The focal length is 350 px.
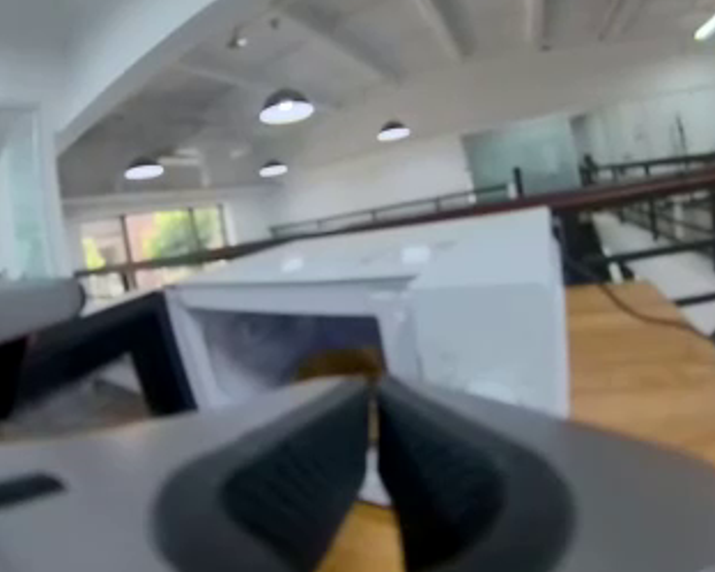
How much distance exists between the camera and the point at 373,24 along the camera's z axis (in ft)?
12.668

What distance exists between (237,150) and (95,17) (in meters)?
4.176

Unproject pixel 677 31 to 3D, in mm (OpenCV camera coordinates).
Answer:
(4892, -3556, 3057)

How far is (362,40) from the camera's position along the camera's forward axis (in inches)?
166.68

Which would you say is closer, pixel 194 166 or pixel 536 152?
pixel 536 152

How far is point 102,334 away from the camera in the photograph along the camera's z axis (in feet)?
1.063

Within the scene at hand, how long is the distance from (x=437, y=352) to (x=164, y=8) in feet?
7.340

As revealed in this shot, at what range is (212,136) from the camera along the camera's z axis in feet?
17.352

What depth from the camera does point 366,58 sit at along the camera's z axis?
4.575 metres

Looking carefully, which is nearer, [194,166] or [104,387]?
[104,387]

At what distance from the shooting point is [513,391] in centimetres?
19.2

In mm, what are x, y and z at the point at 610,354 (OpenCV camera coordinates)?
(403, 129, 491)

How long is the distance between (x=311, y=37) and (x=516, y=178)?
3.789 meters

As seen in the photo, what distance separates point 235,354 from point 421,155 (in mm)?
5541

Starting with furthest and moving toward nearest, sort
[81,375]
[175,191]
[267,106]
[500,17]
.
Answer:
[175,191] → [500,17] → [267,106] → [81,375]

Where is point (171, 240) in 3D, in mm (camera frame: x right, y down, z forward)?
(-3350, -718, 5797)

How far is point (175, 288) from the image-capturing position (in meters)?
0.399

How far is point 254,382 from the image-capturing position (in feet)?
1.654

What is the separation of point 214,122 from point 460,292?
626.8cm

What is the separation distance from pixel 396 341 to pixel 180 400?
12.72 inches

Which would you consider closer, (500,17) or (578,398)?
(578,398)

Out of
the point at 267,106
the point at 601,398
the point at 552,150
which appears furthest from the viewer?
the point at 552,150

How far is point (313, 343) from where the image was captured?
61.6 cm
